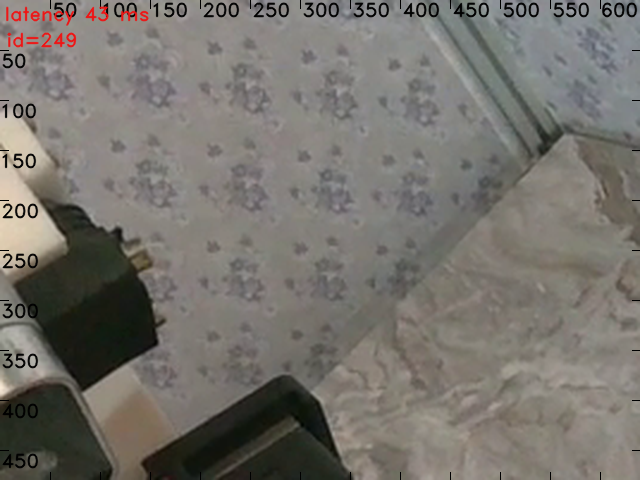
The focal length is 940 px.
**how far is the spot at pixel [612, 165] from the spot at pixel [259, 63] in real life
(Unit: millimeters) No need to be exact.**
around 309 millimeters

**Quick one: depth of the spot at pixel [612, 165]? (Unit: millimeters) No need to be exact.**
around 828 millimeters

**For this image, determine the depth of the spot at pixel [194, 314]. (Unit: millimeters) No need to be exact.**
around 857 millimeters

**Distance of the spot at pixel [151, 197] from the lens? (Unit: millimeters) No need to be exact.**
around 810 millimeters

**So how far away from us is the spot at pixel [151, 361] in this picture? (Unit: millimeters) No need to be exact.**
around 849 millimeters

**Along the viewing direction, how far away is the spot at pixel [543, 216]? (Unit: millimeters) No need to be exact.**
around 837 millimeters

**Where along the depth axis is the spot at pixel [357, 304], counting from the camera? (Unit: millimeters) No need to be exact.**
around 931 millimeters

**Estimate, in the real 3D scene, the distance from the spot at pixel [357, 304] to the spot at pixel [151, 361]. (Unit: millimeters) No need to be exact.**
around 213 millimeters

